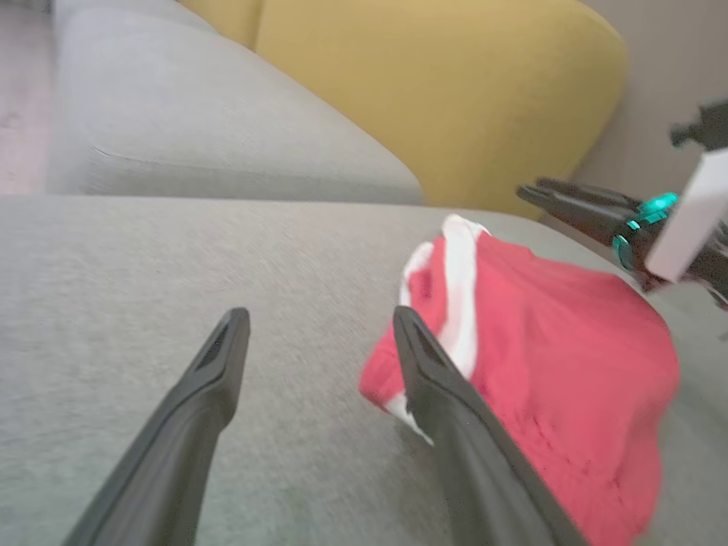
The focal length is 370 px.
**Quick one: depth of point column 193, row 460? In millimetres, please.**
62 mm

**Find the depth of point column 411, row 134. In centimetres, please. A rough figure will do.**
77 cm

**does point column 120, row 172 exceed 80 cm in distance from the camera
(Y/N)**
N

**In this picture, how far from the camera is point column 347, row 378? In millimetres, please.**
176 mm

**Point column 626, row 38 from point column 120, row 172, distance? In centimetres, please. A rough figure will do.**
94 cm

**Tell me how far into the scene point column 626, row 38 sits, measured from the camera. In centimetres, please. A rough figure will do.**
78 cm

